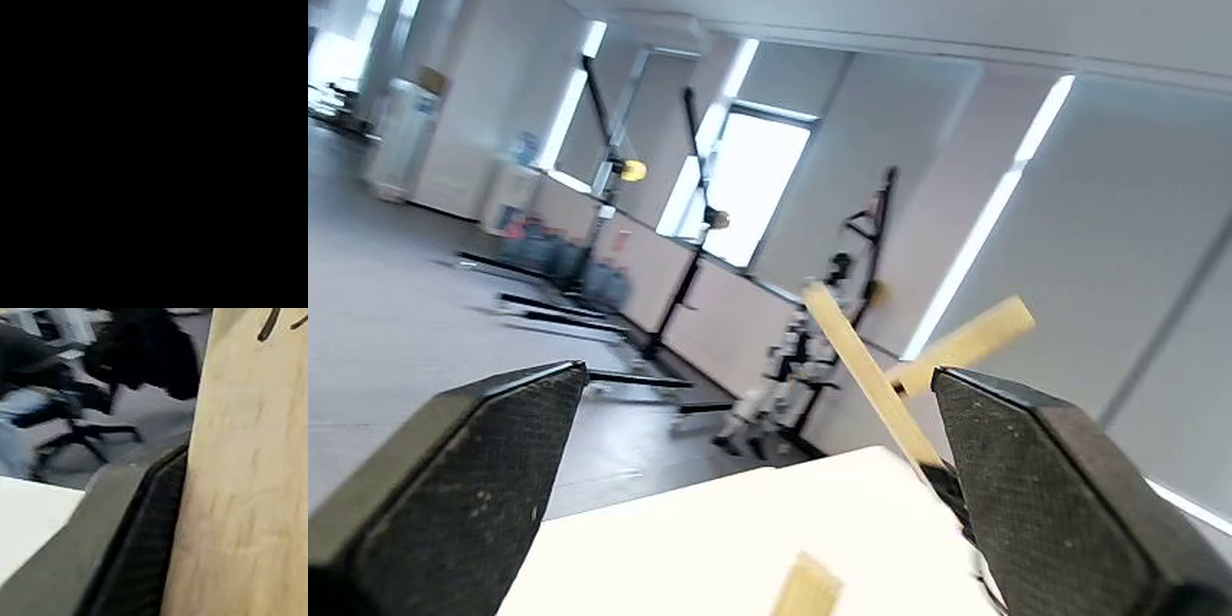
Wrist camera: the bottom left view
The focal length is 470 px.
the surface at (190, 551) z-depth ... 8 cm
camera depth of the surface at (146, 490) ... 8 cm
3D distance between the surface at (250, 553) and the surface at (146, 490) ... 2 cm
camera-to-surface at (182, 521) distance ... 8 cm
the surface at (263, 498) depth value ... 8 cm
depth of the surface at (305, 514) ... 7 cm
